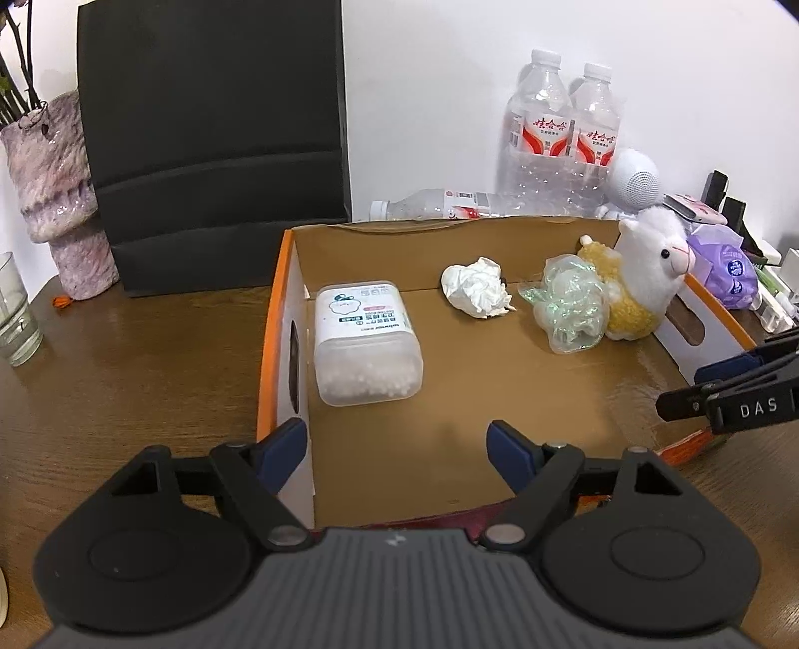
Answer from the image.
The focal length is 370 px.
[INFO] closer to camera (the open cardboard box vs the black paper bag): the open cardboard box
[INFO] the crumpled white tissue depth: 28.7 centimeters
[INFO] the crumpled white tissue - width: 4.8 centimeters
